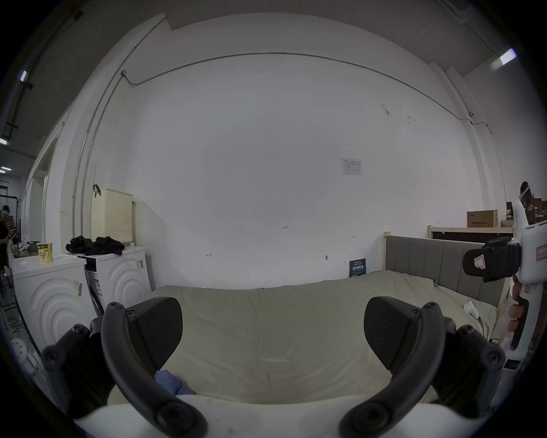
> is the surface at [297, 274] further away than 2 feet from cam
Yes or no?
yes
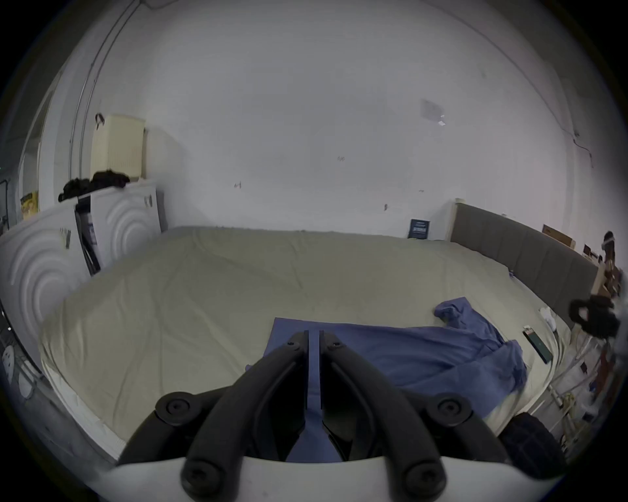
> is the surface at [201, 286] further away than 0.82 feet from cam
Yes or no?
yes
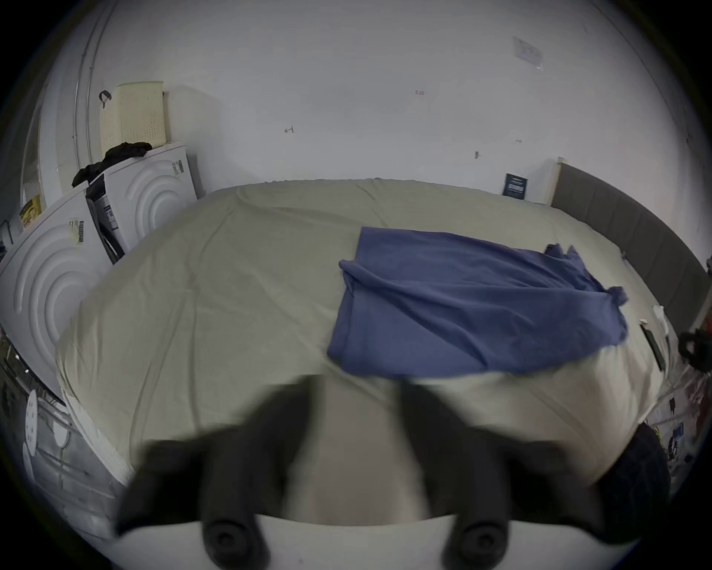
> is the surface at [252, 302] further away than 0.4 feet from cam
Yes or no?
yes
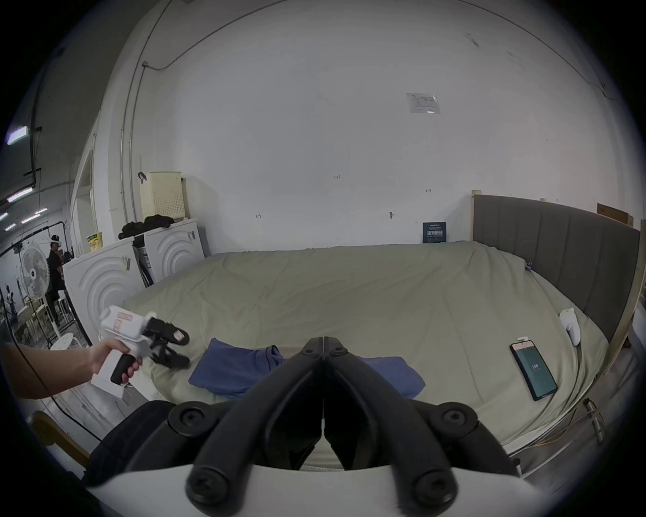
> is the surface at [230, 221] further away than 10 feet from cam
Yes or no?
no
